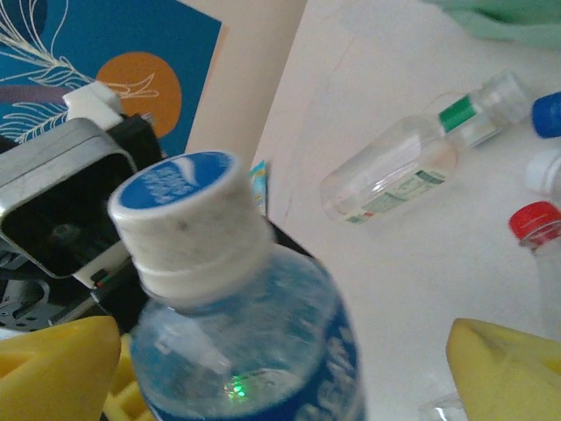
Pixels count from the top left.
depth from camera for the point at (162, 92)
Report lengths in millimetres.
The depth is 672 mm.

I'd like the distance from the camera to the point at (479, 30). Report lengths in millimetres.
Approximately 305 mm.

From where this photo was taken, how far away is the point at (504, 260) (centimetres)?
Roughly 27.2 cm from the viewpoint.

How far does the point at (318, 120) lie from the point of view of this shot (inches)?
Roughly 21.5 in from the viewpoint.

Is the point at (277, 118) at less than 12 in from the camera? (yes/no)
no

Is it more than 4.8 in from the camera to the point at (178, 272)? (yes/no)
no

